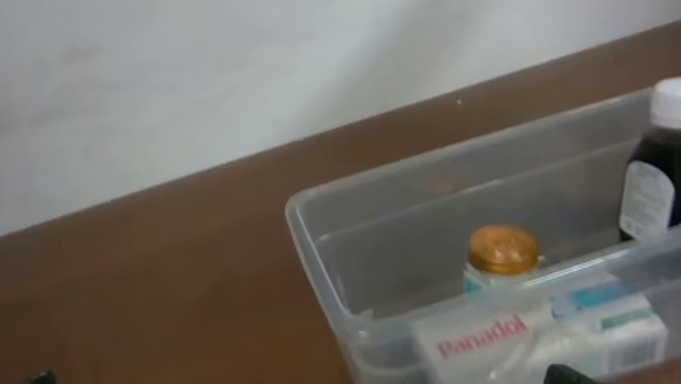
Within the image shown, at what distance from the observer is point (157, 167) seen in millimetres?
581

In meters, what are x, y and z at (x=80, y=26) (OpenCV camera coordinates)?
(-0.270, -0.172, 0.497)

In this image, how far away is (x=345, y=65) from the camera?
0.619 metres

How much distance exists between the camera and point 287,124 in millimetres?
621

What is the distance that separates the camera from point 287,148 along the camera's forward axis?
0.619 meters

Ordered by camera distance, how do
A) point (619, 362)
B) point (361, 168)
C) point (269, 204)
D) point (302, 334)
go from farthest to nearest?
point (361, 168)
point (269, 204)
point (302, 334)
point (619, 362)

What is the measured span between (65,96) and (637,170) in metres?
0.531

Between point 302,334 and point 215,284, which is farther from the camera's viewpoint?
point 215,284

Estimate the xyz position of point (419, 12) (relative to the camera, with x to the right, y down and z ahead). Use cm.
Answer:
(9.6, -22.1, 62.9)

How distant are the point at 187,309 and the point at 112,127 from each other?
0.274 meters

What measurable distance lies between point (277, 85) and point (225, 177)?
12.7 cm

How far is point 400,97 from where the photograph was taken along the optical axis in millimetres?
664

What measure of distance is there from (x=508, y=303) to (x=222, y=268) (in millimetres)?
264

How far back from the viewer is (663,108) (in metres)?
0.297

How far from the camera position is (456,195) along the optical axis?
31.3cm

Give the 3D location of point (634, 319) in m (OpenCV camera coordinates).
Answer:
(0.151, 0.066, 0.258)

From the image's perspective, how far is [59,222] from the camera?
0.547m

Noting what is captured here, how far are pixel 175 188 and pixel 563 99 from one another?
475 mm

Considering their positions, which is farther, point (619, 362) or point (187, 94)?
point (187, 94)

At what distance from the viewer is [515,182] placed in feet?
1.067

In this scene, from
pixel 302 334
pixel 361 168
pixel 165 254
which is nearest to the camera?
pixel 302 334

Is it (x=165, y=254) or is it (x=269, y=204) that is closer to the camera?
(x=165, y=254)

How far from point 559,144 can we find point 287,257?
0.734ft
